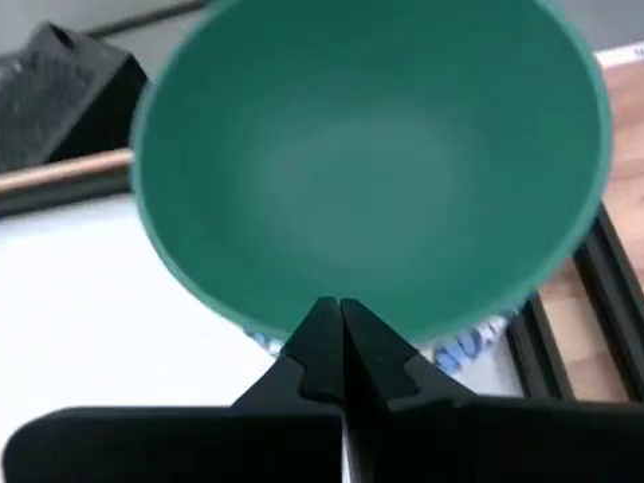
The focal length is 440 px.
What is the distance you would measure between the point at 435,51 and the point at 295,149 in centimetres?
7.1

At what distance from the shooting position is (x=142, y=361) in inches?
10.89

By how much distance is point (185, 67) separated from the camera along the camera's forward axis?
6.65 inches

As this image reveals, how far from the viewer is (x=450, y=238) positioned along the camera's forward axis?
0.187m

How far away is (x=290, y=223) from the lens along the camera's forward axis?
198mm

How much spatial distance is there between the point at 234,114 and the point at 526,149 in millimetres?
119

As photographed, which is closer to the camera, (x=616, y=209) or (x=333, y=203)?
(x=333, y=203)

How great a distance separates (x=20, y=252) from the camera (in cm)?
31.7

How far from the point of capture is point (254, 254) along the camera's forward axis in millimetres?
186

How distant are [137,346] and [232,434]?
0.277m

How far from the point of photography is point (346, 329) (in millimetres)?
88

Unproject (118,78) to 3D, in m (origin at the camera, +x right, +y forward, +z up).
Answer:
(-0.398, 0.832, 0.319)

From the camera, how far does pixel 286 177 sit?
8.00 inches

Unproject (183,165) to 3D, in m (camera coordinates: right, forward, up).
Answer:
(-0.056, 0.174, 0.031)

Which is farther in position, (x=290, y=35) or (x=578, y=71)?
(x=290, y=35)

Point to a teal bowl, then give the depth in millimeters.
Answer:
[380,149], 205 millimeters

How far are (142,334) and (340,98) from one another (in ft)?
0.649

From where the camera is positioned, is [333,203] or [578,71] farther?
[333,203]
